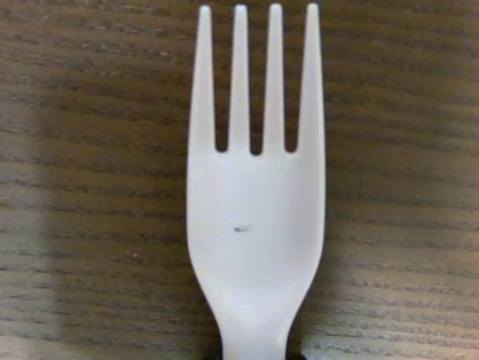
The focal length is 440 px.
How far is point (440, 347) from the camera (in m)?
0.099
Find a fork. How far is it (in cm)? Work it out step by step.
Pixel: (256, 193)
Opposite edges: (187, 234), (323, 234)
Apparent size = 323 - 187 = 136 px
Actual size ≈ 2.6 cm
Distance = focal length × actual size / apparent size = 440 × 2.6 / 136 = 8.4 cm
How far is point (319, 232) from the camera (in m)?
0.083
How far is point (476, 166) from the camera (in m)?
0.086
